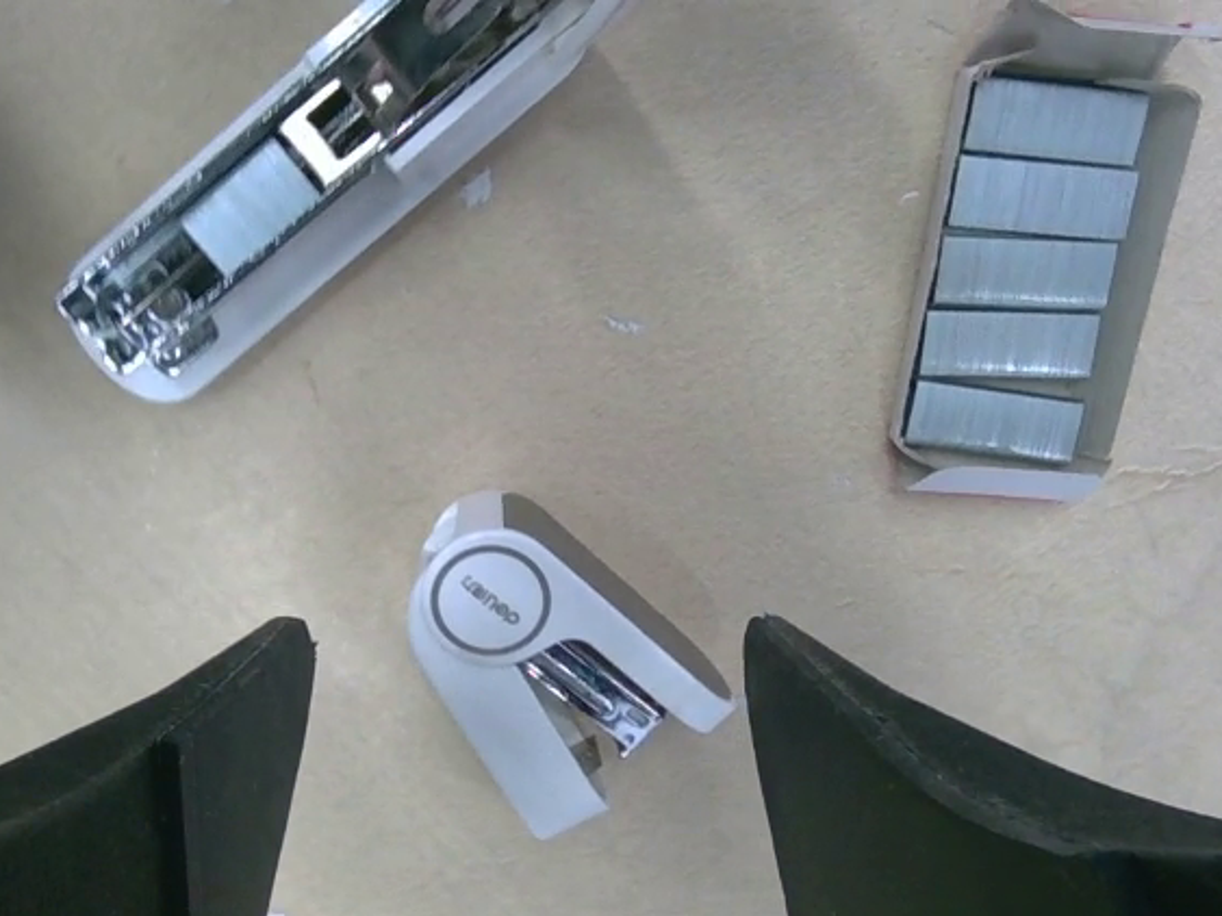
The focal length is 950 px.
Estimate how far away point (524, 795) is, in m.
0.18
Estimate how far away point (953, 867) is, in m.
0.07
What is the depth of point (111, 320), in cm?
14.5
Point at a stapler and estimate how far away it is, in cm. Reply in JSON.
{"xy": [426, 74], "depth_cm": 13.5}
